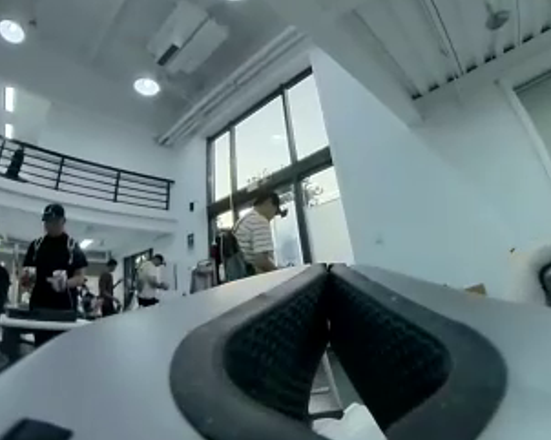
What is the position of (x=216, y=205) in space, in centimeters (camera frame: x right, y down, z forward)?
(-140.3, -31.7, 666.7)

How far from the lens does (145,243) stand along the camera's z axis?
328.38 inches

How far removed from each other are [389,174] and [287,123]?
2611 mm

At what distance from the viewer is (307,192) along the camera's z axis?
15.937ft

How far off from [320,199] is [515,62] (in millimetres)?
3632

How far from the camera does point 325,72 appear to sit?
443.3 centimetres

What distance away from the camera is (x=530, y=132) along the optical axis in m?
2.310

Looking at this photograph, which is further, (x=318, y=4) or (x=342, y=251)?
(x=342, y=251)

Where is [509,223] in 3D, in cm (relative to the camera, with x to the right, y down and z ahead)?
(265.8, 22.3, 257.3)

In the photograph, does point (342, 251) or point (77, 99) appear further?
point (77, 99)

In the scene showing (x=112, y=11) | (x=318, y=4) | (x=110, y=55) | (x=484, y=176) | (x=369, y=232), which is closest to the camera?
(x=318, y=4)

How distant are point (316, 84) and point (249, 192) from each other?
8.682ft

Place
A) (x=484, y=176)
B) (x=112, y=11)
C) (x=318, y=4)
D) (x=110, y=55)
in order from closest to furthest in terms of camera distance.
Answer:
(x=318, y=4) → (x=484, y=176) → (x=112, y=11) → (x=110, y=55)

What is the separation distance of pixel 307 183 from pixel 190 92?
177.25 inches

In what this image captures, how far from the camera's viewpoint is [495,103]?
2566 mm

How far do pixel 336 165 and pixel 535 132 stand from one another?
2.862m

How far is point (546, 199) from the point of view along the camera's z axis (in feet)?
7.427

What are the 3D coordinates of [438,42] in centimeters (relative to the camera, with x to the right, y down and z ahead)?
(175.5, -183.7, 219.3)

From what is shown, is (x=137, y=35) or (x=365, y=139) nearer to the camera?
(x=365, y=139)

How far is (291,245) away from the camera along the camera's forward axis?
4.956 m

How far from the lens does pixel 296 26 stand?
64.20 inches

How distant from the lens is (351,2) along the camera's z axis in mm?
1482

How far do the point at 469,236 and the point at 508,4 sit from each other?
8.879 feet
